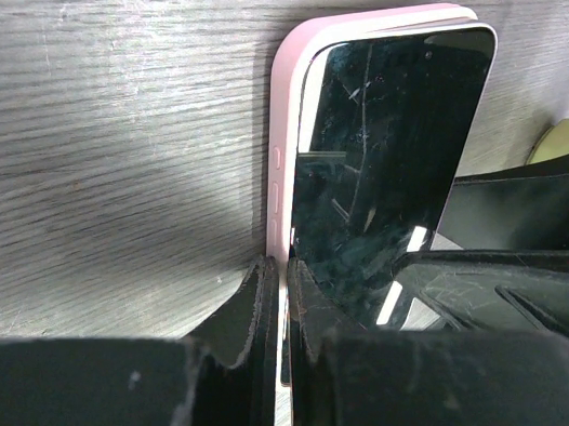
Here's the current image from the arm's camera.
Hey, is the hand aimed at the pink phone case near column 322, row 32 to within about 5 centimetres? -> No.
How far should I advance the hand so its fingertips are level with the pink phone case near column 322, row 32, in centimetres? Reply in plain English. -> The along-axis distance from the fingertips to the pink phone case near column 322, row 32 works out to 2.0 centimetres.
